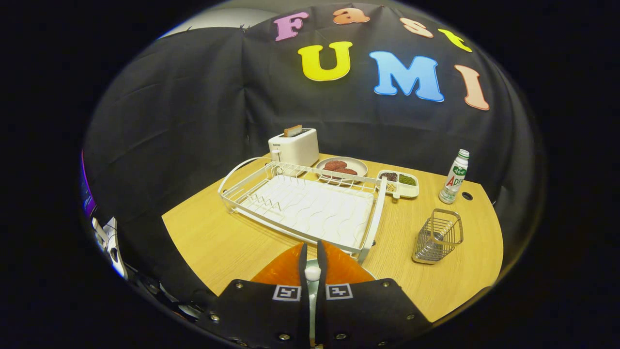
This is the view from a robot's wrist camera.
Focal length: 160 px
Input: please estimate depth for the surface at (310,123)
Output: 81.5 cm
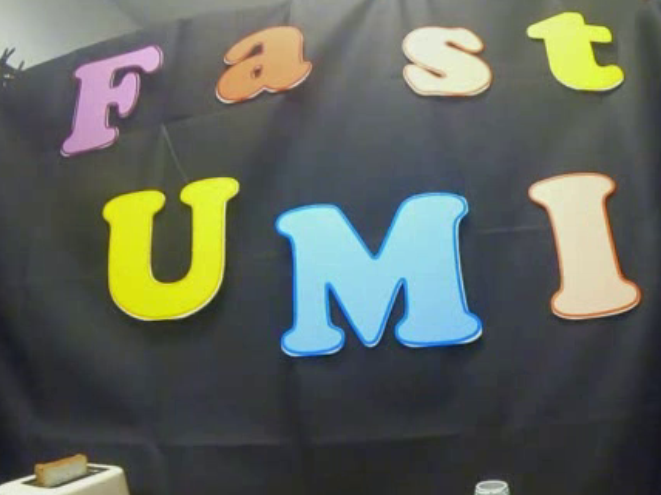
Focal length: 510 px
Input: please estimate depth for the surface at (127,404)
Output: 88.7 cm
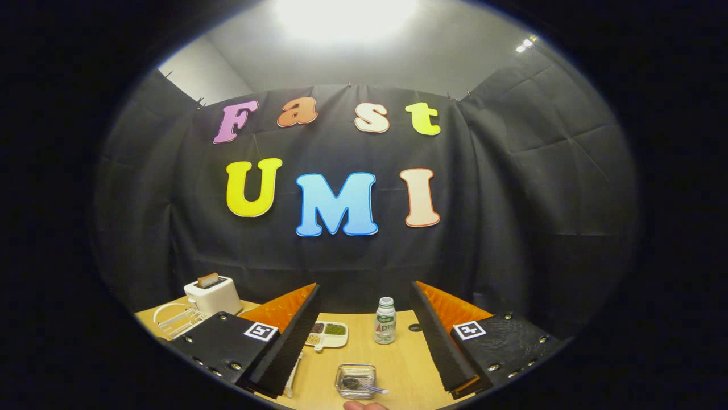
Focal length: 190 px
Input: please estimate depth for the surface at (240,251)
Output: 68.9 cm
